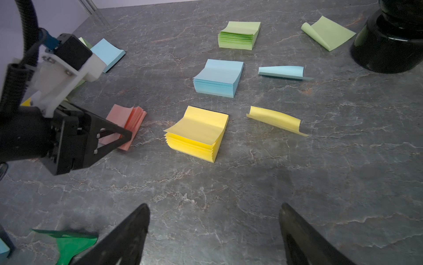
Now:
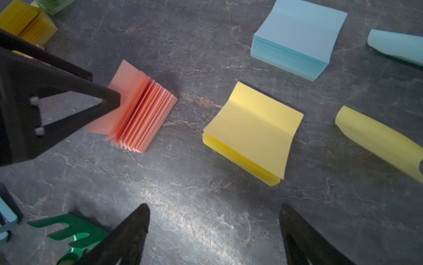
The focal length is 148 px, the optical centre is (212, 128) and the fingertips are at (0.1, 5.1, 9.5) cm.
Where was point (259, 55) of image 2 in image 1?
[200, 90]
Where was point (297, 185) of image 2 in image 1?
[233, 159]
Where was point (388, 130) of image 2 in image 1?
[278, 113]
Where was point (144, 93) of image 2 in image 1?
[127, 122]
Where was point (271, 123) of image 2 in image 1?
[210, 124]
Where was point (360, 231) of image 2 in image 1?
[275, 177]
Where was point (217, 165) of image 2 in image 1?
[179, 160]
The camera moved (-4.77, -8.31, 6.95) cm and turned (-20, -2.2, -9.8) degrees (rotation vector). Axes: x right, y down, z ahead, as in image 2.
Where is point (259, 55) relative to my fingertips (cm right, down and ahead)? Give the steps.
Match in image 1: (200, 90)
Lens distortion: small
With the camera's turn undone = (200, 90) rotated by (20, 2.2, 9.8) degrees = (217, 26)
Shift in x = 217 − 259 = -42 px
Pixels from centre = 217 − 212 = 5 px
Depth = (focal length × move right − pixels from centre × move ahead) ÷ shift = (148 × (-4.77) − 5 × 6.95) ÷ (-42) = (-705.96 − 34.75) ÷ (-42) = -740.71 ÷ (-42) = 17.6 cm
Right of the camera ≈ 5.6 cm
Down from the camera ≈ -8.1 cm
From the fingertips = (right, down, depth) − fingertips = (5.6, -8.1, 17.6) − (0.1, 5.1, 9.5) = (5.5, -13.2, 8.1) cm
Is that point where the fingertips would close? no
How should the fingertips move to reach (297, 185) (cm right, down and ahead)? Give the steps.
Match in image 1: (233, 159)
Lens distortion: small
With the camera's turn undone = (233, 159) rotated by (20, 2.2, 9.8) degrees = (237, 111)
Shift in y = 111 − 185 = -74 px
Pixels from centre = 111 − 128 = -17 px
Depth = (focal length × move down − pixels from centre × move ahead) ÷ shift = (148 × (-8.31) − (-17) × 6.95) ÷ (-74) = (-1229.88 − (-118.15)) ÷ (-74) = -1111.73 ÷ (-74) = 15.0 cm
Right of the camera ≈ 8.6 cm
Down from the camera ≈ 5.3 cm
From the fingertips = (right, down, depth) − fingertips = (8.6, 5.3, 15.0) − (0.1, 5.1, 9.5) = (8.5, 0.2, 5.5) cm
Is that point where the fingertips would close? no
